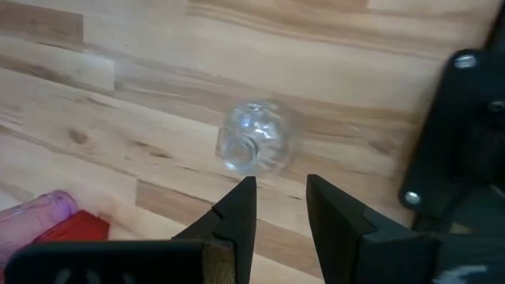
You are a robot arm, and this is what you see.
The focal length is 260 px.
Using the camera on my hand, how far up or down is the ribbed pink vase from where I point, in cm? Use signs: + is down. 14.6
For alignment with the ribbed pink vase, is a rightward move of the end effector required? no
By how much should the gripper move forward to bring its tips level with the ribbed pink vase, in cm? 17.2
